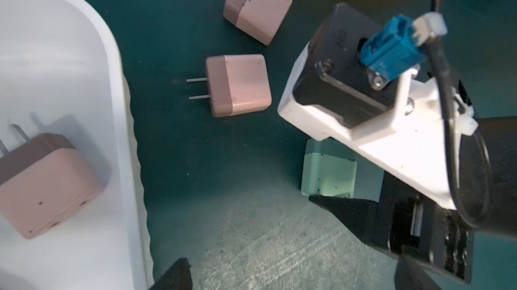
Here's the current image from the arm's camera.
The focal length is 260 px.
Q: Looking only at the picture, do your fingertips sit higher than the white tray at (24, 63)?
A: Nope
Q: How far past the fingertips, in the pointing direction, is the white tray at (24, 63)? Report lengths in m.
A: 0.104 m
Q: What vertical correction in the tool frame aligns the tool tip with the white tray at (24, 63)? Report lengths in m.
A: Up 0.035 m
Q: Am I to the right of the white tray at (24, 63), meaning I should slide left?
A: Yep
